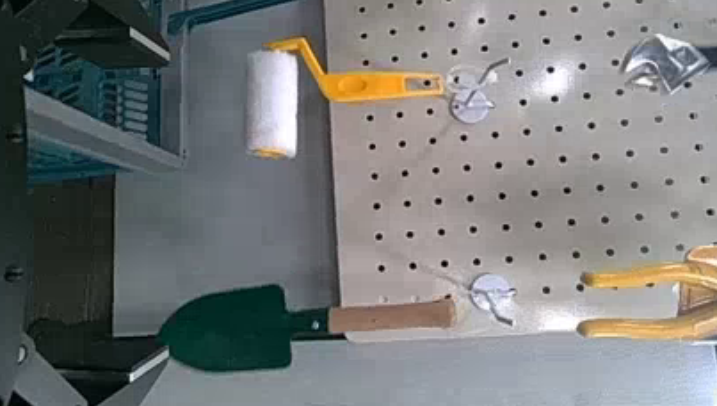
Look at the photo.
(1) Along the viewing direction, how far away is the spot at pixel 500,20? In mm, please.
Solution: 375 mm
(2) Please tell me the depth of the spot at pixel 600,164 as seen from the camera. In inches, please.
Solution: 13.7 in
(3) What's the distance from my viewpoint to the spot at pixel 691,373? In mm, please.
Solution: 347 mm
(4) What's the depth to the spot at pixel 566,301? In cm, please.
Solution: 33.7 cm
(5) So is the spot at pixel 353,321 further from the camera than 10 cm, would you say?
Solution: Yes
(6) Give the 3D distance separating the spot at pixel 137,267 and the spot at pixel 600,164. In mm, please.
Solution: 479 mm
